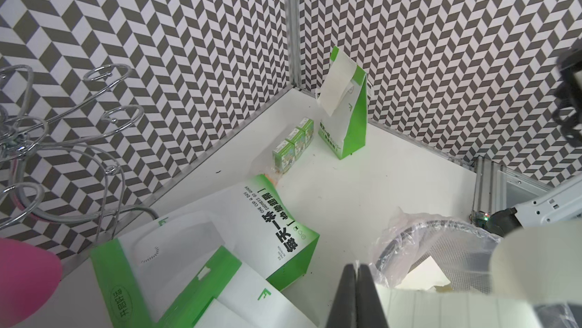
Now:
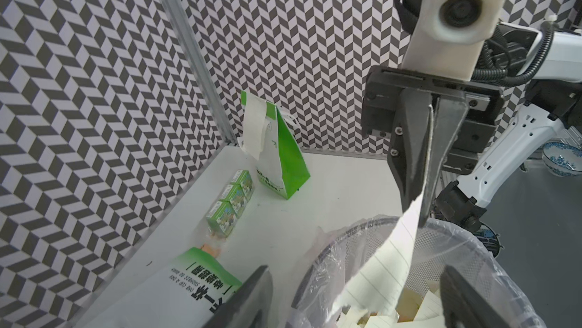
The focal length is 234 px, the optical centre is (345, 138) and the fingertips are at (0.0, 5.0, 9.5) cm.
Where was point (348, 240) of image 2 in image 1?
[427, 229]
